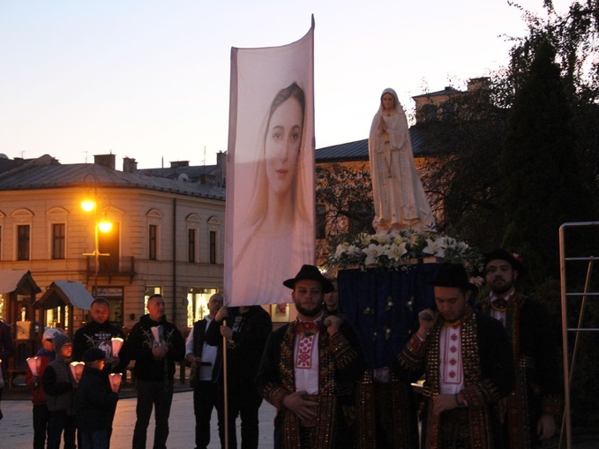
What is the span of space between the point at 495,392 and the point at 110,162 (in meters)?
65.9

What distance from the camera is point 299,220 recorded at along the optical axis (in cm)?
936

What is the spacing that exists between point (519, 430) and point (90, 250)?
56.3 meters

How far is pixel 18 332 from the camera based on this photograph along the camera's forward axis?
134 ft

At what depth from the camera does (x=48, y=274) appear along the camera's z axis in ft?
207

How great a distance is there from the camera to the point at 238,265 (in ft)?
31.0

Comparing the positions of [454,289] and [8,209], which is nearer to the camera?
[454,289]

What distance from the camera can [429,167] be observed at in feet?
101

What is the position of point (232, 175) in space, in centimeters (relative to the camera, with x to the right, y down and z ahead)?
(-58, -43, 950)

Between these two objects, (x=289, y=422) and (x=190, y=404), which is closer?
(x=289, y=422)

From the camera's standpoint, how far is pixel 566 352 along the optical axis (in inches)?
348

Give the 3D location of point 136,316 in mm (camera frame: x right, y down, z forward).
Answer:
(-9151, 5144, 61295)

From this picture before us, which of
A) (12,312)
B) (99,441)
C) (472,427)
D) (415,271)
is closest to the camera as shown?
(472,427)

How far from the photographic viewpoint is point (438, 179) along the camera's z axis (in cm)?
2890

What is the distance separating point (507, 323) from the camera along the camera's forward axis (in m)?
8.09

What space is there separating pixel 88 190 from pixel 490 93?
18341 mm

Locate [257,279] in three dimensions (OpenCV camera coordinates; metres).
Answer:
(-0.37, 0.47, 9.44)

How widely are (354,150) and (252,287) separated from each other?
4171cm

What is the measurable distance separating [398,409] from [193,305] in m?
58.9

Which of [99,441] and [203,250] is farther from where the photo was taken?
[203,250]

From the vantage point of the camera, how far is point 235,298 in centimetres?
948

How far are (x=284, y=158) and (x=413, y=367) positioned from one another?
3.03m

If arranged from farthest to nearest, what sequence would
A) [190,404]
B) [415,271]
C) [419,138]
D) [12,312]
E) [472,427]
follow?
[12,312]
[419,138]
[190,404]
[415,271]
[472,427]
